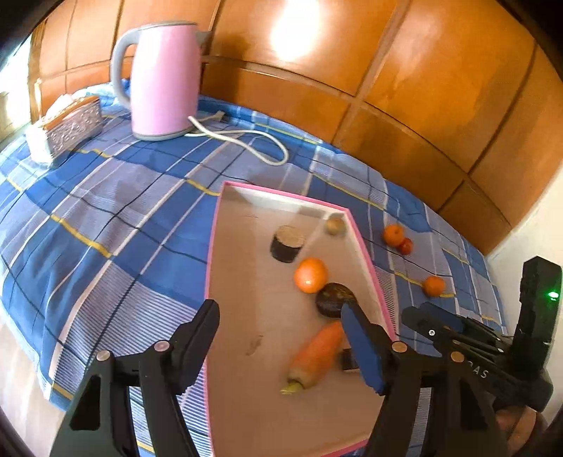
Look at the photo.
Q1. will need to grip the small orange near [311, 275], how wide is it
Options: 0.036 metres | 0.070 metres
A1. 0.036 metres

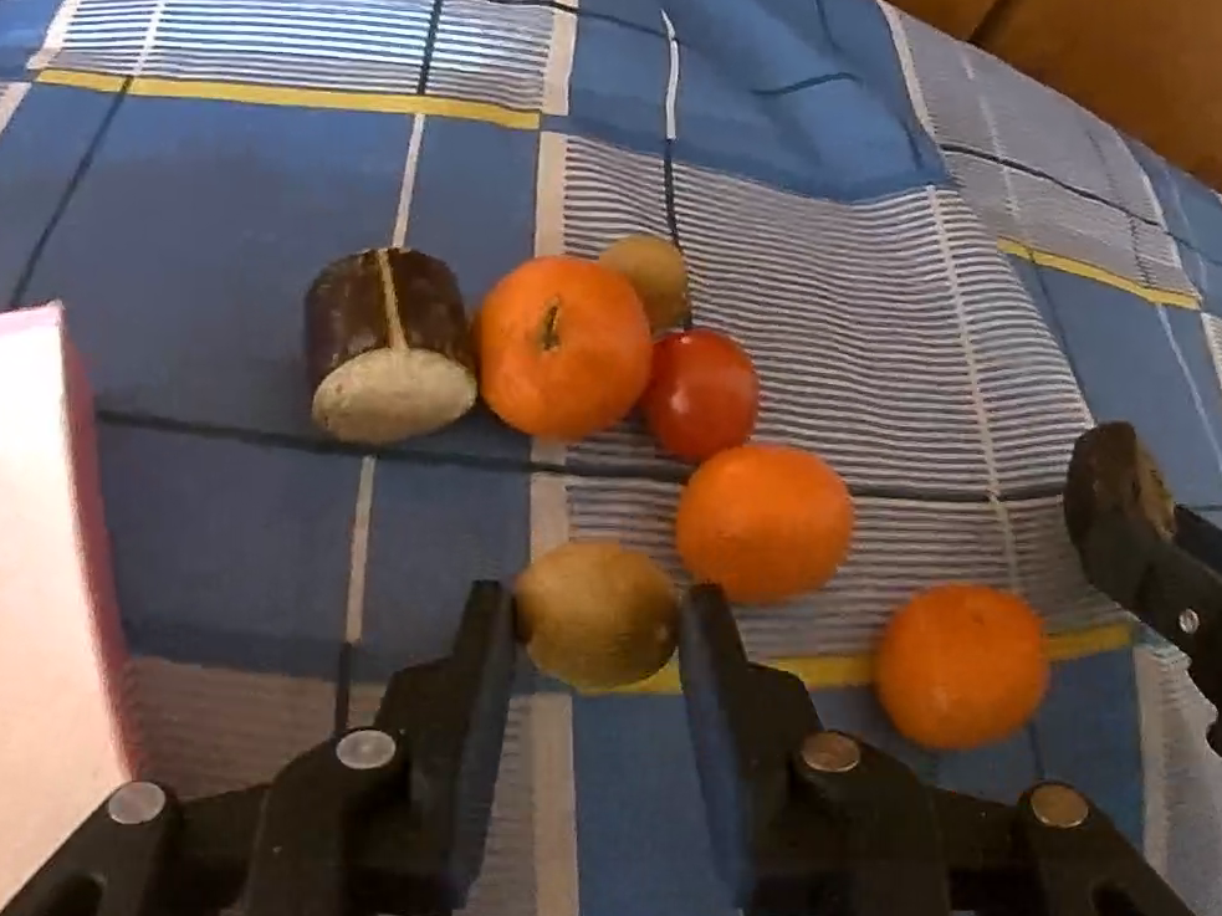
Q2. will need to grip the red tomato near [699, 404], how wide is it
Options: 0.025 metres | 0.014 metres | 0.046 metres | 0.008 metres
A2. 0.025 metres

